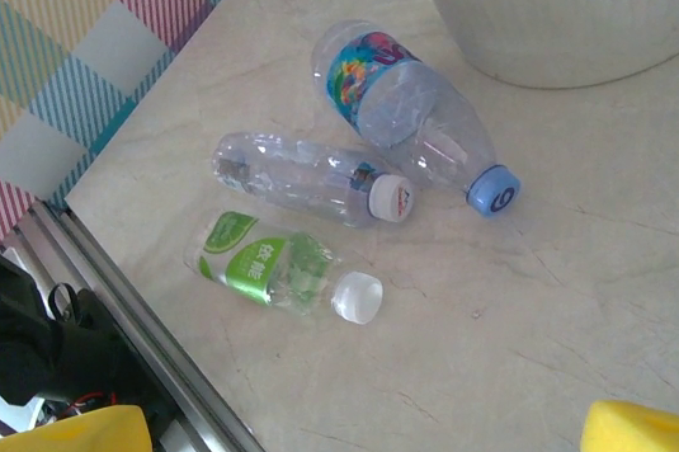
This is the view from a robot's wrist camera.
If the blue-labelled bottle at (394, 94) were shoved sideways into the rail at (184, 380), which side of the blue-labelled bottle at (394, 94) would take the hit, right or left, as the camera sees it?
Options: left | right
left
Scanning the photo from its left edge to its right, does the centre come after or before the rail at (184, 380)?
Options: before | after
after
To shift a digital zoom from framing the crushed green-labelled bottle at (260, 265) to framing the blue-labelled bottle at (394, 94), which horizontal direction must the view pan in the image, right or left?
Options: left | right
right
